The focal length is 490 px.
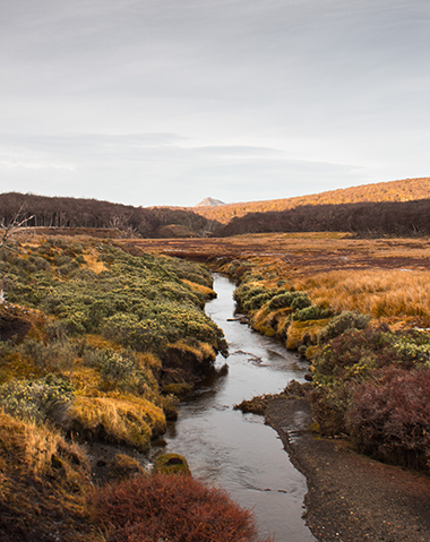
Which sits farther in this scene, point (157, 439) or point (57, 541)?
point (157, 439)

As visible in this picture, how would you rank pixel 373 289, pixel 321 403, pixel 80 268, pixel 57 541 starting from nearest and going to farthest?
pixel 57 541 → pixel 321 403 → pixel 373 289 → pixel 80 268

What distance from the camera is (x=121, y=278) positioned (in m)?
31.5

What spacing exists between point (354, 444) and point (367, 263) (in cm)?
3527

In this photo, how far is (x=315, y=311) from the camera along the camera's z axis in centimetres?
2493

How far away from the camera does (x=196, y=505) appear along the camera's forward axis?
22.1 feet

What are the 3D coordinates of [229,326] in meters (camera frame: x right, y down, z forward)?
(0.85, 3.37, 28.92)

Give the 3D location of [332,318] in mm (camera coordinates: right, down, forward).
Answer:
(5534, 2291, 22864)

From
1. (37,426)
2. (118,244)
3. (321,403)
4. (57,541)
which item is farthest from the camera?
(118,244)

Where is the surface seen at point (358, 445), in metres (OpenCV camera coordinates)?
(3.63, 4.44, 12.06)

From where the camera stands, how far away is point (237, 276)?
181ft

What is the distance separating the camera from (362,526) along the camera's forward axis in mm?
8924

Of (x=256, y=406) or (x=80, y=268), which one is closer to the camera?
(x=256, y=406)

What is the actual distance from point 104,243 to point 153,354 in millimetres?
33705

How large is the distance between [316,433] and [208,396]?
4633 mm

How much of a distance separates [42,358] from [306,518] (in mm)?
8287

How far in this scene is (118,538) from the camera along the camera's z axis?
5.90m

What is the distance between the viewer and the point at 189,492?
23.0 feet

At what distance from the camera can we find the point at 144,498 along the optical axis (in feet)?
22.3

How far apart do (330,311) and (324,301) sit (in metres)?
1.68

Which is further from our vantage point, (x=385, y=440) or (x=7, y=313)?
(x=7, y=313)

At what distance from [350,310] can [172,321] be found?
8.16m

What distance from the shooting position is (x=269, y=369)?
20.2 metres
